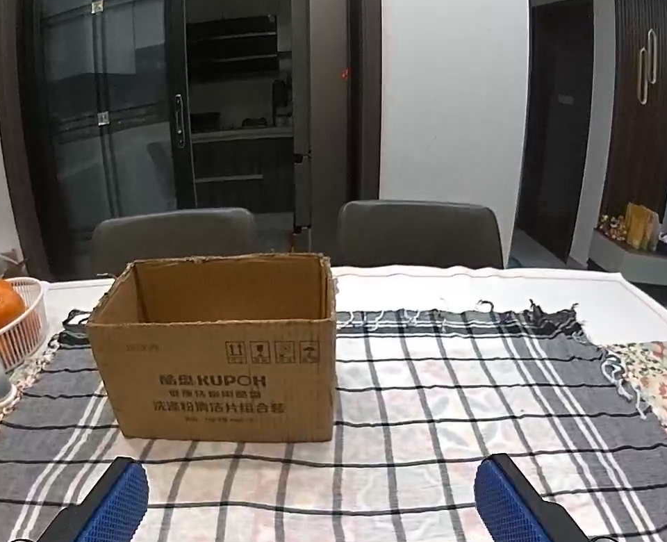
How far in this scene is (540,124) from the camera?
3.161 m

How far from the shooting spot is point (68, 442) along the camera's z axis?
38.7cm

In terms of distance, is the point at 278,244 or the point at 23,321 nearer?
the point at 23,321

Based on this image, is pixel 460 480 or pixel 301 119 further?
pixel 301 119

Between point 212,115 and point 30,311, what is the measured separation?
11.031 feet

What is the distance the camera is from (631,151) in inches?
90.46

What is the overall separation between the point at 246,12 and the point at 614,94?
2807 millimetres

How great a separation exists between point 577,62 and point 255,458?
11.041 ft

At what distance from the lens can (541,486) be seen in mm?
351

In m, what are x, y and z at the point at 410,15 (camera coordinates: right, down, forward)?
(0.289, -0.947, 1.355)

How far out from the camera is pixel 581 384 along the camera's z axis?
1.634ft

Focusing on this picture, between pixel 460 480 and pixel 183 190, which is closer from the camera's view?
pixel 460 480

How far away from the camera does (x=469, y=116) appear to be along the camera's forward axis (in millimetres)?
1516

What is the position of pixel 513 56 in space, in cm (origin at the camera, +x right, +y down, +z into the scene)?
(69.7, -86.0, 142.3)

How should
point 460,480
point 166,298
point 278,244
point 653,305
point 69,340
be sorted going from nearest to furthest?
point 460,480, point 166,298, point 69,340, point 653,305, point 278,244

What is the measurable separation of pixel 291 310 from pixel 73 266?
1710 millimetres

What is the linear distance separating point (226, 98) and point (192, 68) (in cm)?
41.9

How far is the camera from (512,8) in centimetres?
134.4

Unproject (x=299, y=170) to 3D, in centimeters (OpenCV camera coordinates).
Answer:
(-14.4, -43.7, 181.9)

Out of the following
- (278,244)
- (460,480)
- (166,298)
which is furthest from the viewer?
(278,244)

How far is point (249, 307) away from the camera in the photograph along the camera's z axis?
1.651 ft

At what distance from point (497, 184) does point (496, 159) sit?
0.105 m

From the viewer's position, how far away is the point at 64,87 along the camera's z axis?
1424 mm
